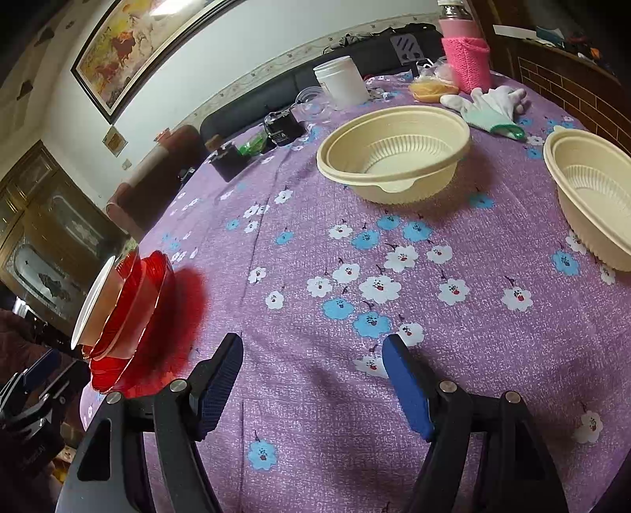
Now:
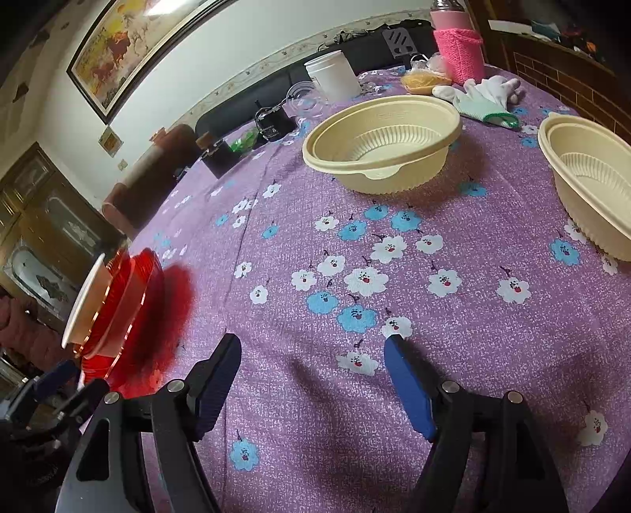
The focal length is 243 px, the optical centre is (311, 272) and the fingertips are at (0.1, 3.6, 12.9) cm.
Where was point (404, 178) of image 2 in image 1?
[416, 190]
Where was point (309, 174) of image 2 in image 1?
[321, 181]
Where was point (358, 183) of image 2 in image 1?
[372, 194]
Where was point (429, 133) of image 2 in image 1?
[441, 146]
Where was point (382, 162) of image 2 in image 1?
[397, 175]
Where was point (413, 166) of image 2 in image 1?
[427, 179]
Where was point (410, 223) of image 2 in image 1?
[421, 233]
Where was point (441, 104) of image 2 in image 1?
[452, 117]
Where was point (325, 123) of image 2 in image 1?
[338, 131]
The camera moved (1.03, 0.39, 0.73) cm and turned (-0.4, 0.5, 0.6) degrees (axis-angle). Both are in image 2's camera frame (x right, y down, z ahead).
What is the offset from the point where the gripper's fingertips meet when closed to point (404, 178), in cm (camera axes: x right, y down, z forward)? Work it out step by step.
In image 1: (416, 190)
Lens distortion: too large to triangulate
Depth by eye ≈ 15.2 cm
Right of the camera ≈ 6.5 cm
Down from the camera ≈ -6.6 cm
From the fingertips = (right, down, depth) - fingertips = (6.5, -6.6, 15.2) - (0.1, 3.6, 12.9) = (6.4, -10.2, 2.3) cm
Would closing now pinch that exact spot? no
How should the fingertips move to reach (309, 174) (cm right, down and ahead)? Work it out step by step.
In image 1: (321, 181)
Lens distortion: small
Without the rotation = (321, 181) rotated by (0.4, -0.5, -0.6) degrees = (318, 179)
Parallax in x = 318 - 309 = 9 px, too small to triangulate
Depth by eye ≈ 26.2 cm
Right of the camera ≈ -0.2 cm
Down from the camera ≈ -11.2 cm
From the fingertips = (right, down, depth) - fingertips = (-0.2, -11.2, 26.2) - (0.1, 3.6, 12.9) = (-0.3, -14.8, 13.3) cm
Would closing now pinch that exact spot? no
